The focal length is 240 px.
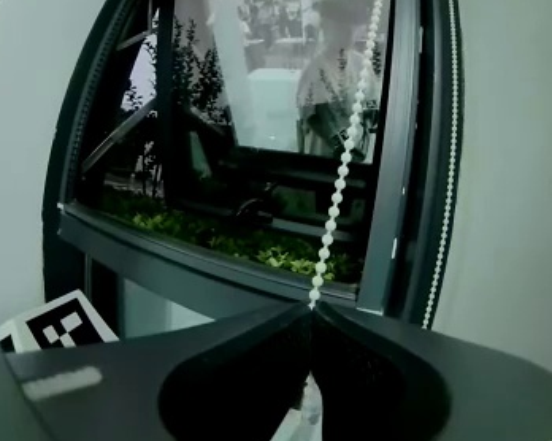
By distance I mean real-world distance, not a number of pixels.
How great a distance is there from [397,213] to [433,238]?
56 mm

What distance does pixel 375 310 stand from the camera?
260mm

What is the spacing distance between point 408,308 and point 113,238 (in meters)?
0.494

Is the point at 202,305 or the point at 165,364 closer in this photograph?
the point at 165,364

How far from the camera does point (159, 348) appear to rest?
63mm

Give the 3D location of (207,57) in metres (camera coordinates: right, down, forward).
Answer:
(-0.204, -0.434, 0.567)

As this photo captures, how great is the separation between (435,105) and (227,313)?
378 millimetres

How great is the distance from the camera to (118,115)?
1.898ft

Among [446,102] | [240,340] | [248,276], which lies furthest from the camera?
[248,276]

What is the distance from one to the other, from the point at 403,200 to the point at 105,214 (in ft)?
1.732

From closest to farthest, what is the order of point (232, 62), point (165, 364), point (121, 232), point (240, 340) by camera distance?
point (165, 364)
point (240, 340)
point (121, 232)
point (232, 62)

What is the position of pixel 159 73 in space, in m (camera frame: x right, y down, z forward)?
(-0.359, -0.418, 0.611)

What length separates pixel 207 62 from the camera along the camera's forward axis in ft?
1.881

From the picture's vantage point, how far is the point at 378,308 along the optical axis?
25.9 cm

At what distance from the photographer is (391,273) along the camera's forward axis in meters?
0.258

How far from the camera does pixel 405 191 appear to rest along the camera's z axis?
0.250 meters

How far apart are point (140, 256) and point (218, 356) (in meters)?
0.403

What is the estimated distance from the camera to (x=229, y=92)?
0.592 m

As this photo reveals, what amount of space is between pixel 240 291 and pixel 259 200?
0.411 m

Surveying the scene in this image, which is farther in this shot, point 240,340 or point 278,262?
point 278,262

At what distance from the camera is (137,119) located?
62.3 centimetres

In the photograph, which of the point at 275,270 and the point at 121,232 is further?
the point at 121,232

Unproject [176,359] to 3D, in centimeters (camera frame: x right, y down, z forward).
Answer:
(-2.6, 3.6, 5.8)
